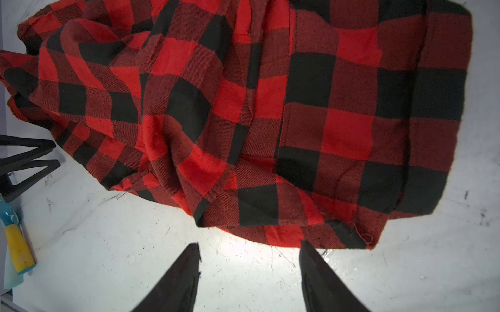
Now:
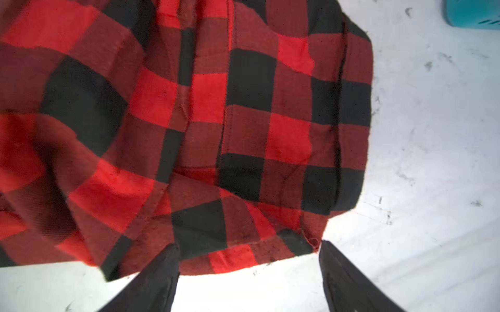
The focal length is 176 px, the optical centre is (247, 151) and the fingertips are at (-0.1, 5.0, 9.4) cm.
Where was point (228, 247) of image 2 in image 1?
[279, 224]
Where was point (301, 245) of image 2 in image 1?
[352, 238]
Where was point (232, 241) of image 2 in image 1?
[282, 220]
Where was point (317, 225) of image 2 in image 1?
[375, 222]
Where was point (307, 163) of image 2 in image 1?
[367, 159]
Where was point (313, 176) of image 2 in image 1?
[374, 173]
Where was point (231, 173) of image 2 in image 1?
[288, 163]
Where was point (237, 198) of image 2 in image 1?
[290, 185]
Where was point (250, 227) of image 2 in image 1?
[299, 211]
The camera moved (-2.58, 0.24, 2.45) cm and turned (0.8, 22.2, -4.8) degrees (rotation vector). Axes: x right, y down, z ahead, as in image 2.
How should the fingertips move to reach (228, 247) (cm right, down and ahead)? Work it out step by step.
Same point in image 1: (279, 224)
Lens distortion: small
Without the rotation = (279, 224) rotated by (-0.8, -22.2, 4.8) degrees = (203, 227)
Shift in x = 203 − 228 = -25 px
Pixels from centre = 203 − 247 = -44 px
Depth = (focal length × move right − pixels from centre × move ahead) ÷ shift = (176 × (-2.58) − (-44) × 2.45) ÷ (-25) = (-454.08 − (-107.8)) ÷ (-25) = -346.28 ÷ (-25) = 13.9 cm
Right of the camera ≈ -1.5 cm
Down from the camera ≈ 7.2 cm
Offset = (right, down, depth) − fingertips = (-1.5, 7.2, 13.9) − (-0.1, 5.0, 9.4) = (-1.4, 2.2, 4.5) cm
Between the fingers? no
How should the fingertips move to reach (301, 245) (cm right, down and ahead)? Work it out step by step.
Same point in image 1: (352, 238)
Lens distortion: small
Without the rotation = (352, 238) rotated by (-0.8, -22.2, 4.8) degrees = (268, 235)
Shift in x = 268 − 301 = -33 px
Pixels from centre = 268 − 247 = 21 px
Depth = (focal length × move right − pixels from centre × move ahead) ÷ shift = (176 × (-2.58) − 21 × 2.45) ÷ (-33) = (-454.08 − 51.45) ÷ (-33) = -505.53 ÷ (-33) = 15.3 cm
Right of the camera ≈ 4.8 cm
Down from the camera ≈ 7.6 cm
Offset = (right, down, depth) − fingertips = (4.8, 7.6, 15.3) − (-0.1, 5.0, 9.4) = (4.9, 2.6, 5.9) cm
Between the fingers? no
